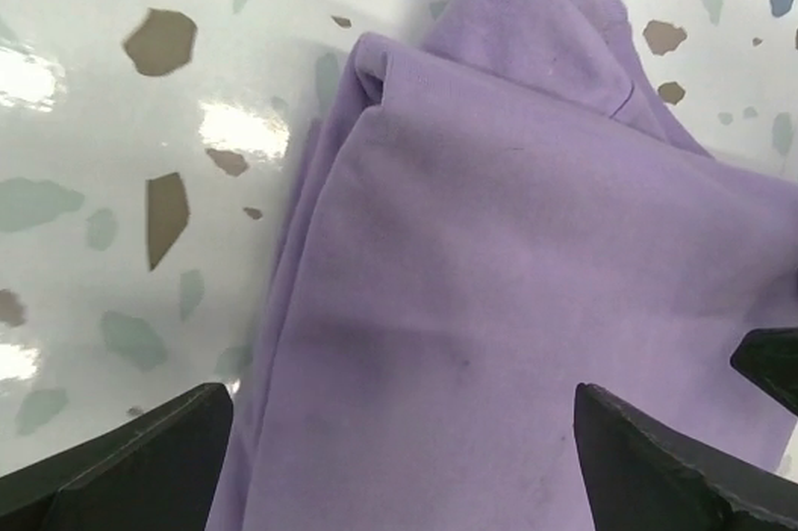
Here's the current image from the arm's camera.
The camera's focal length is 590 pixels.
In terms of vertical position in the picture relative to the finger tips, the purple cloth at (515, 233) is further up.
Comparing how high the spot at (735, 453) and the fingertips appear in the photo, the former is lower.
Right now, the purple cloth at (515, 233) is 0.064m from the gripper tips.
